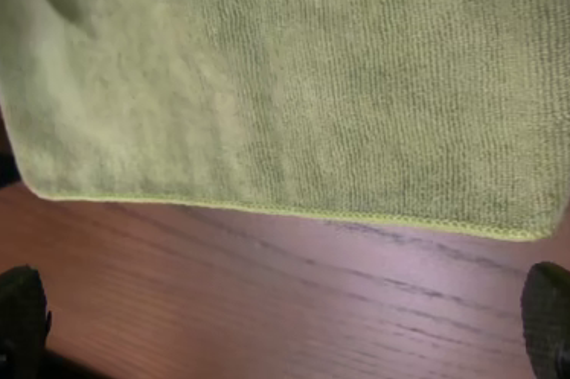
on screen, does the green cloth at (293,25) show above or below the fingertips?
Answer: The green cloth at (293,25) appears above the fingertips in the camera image.
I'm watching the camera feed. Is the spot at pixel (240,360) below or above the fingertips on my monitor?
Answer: The spot at pixel (240,360) appears below the fingertips in the picture.
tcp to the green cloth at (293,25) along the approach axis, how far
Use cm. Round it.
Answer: It's 12 cm.
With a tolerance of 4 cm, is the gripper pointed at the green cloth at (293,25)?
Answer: Yes.
